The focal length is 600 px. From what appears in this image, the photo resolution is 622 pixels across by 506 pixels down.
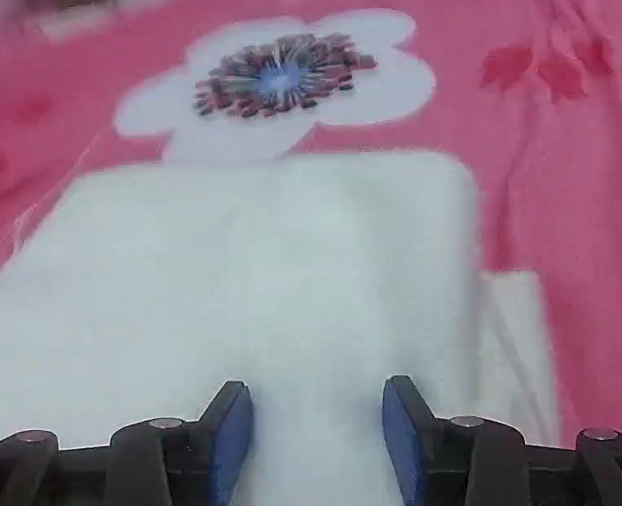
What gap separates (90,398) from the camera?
14.1 centimetres

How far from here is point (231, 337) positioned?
0.488ft

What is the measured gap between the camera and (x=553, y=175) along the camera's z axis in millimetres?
308

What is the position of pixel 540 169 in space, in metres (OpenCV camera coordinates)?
(0.124, -0.045, 0.314)

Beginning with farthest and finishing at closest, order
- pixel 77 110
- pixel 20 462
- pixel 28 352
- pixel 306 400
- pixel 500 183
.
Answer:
1. pixel 77 110
2. pixel 500 183
3. pixel 28 352
4. pixel 306 400
5. pixel 20 462

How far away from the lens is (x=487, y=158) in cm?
33.0

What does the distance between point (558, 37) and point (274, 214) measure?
37.7 centimetres

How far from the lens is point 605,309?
229 millimetres

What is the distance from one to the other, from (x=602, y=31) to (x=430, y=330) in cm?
42.7

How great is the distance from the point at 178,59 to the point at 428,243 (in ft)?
1.44

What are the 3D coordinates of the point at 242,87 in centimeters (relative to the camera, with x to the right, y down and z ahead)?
(-5.3, -12.7, 46.0)

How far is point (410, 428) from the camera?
100 millimetres

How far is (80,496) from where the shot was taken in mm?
82

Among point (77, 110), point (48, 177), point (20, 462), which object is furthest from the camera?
point (77, 110)

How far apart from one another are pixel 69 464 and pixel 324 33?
0.49m

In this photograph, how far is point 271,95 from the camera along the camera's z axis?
439 millimetres

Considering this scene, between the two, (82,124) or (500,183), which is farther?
(82,124)

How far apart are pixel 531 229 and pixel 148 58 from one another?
1.376 ft

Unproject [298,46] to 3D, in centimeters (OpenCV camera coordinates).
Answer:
(-1.1, -17.5, 50.1)

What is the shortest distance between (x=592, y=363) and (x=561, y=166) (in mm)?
141

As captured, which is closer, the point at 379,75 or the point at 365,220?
the point at 365,220

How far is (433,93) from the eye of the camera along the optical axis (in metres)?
0.40

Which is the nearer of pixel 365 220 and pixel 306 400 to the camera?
pixel 306 400
